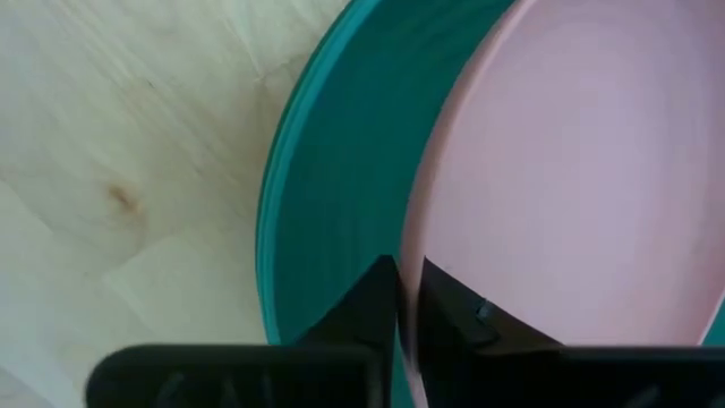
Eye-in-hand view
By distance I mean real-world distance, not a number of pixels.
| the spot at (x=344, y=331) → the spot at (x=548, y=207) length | 105mm. |
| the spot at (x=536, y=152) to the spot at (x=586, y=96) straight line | 27mm. |
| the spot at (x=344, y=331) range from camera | 62mm. |
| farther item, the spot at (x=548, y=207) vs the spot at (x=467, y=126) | The spot at (x=548, y=207). |
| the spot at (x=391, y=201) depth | 174mm. |
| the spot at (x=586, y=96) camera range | 127mm. |
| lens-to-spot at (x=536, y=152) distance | 125mm. |
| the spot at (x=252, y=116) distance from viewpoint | 149mm. |
